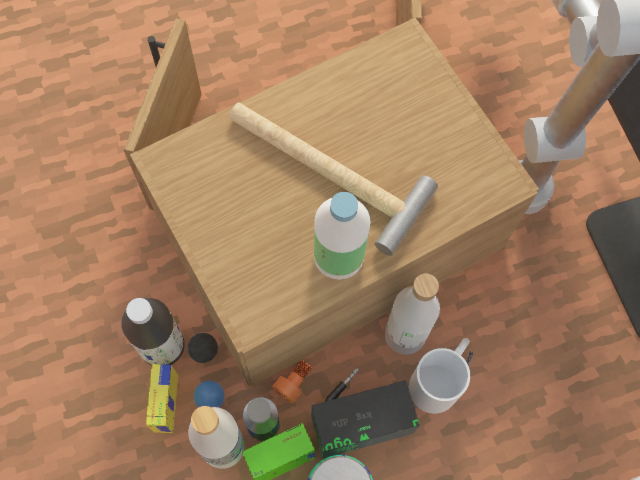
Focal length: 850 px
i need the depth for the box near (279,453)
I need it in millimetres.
1075 mm.
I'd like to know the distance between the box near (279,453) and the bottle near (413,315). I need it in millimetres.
244 mm.
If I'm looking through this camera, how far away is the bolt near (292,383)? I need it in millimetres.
1167 mm.
